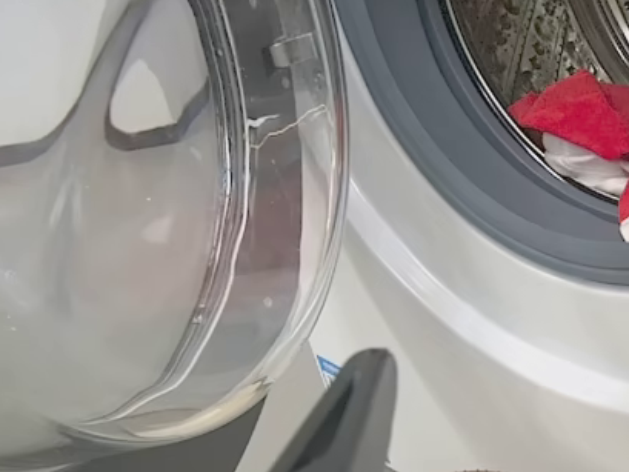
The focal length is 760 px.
Input: Camera-to-surface at (400, 159) range? A rough figure will do.
Output: 529 mm.
Input: Estimate how far the surface at (454, 14) lies from the surface at (531, 286) in the physical scene. A rough figure will do.
Output: 205 mm.
Input: How much further from the lens than the surface at (497, 331) is the surface at (431, 462)? A rough figure will do.
Output: 144 mm.
